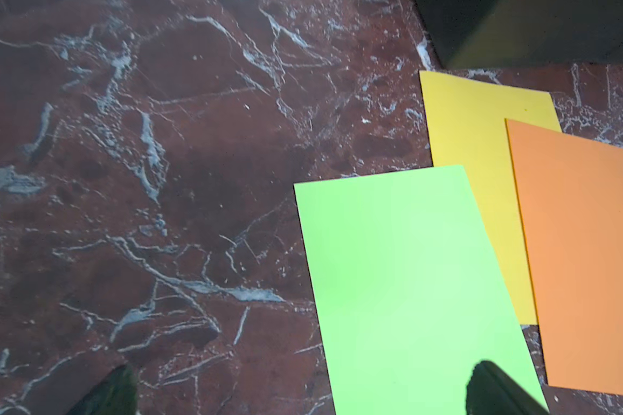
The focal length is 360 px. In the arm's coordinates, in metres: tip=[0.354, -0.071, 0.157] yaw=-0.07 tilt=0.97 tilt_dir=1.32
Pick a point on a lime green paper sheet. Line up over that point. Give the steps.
Lime green paper sheet: at (414, 309)
Where the gripper would land: (246, 373)
Offset right in the picture ≈ 0.116 m
Offset up in the picture ≈ 0.037 m
Picture right, in the arm's axes = (cos(yaw), sin(yaw)) = (cos(-0.07), sin(-0.07)) = (0.998, -0.070)
Picture up, in the arm's axes = (-sin(yaw), cos(yaw)) = (0.070, 0.998)
Move = offset right · picture right + offset up · picture up = 0.116 · (0.998, -0.070) + 0.037 · (0.070, 0.998) = (0.118, 0.029) m
Goal = tip + move = (0.354, -0.071) + (0.118, 0.029) = (0.472, -0.042) m
Length of the move = √(0.118² + 0.029²) = 0.122 m
Lined up before the move (within 0.02 m)? 0.122 ≥ 0.02, so no
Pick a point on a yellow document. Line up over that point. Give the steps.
Yellow document: at (468, 109)
Where the gripper would land: (246, 373)
Offset right in the picture ≈ 0.192 m
Offset up in the picture ≈ 0.205 m
Picture right, in the arm's axes = (cos(yaw), sin(yaw)) = (cos(-0.07), sin(-0.07)) = (0.998, -0.070)
Picture up, in the arm's axes = (-sin(yaw), cos(yaw)) = (0.070, 0.998)
Move = offset right · picture right + offset up · picture up = 0.192 · (0.998, -0.070) + 0.205 · (0.070, 0.998) = (0.206, 0.191) m
Goal = tip + move = (0.354, -0.071) + (0.206, 0.191) = (0.560, 0.120) m
Length of the move = √(0.206² + 0.191²) = 0.281 m
Lined up before the move (within 0.02 m)? 0.281 ≥ 0.02, so no
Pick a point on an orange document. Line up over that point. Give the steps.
Orange document: at (619, 343)
Where the gripper would land: (246, 373)
Offset right in the picture ≈ 0.284 m
Offset up in the picture ≈ 0.018 m
Picture right, in the arm's axes = (cos(yaw), sin(yaw)) = (cos(-0.07), sin(-0.07)) = (0.998, -0.070)
Picture up, in the arm's axes = (-sin(yaw), cos(yaw)) = (0.070, 0.998)
Move = offset right · picture right + offset up · picture up = 0.284 · (0.998, -0.070) + 0.018 · (0.070, 0.998) = (0.285, -0.002) m
Goal = tip + move = (0.354, -0.071) + (0.285, -0.002) = (0.639, -0.073) m
Length of the move = √(0.285² + (-0.002)²) = 0.285 m
Lined up before the move (within 0.02 m)? 0.285 ≥ 0.02, so no
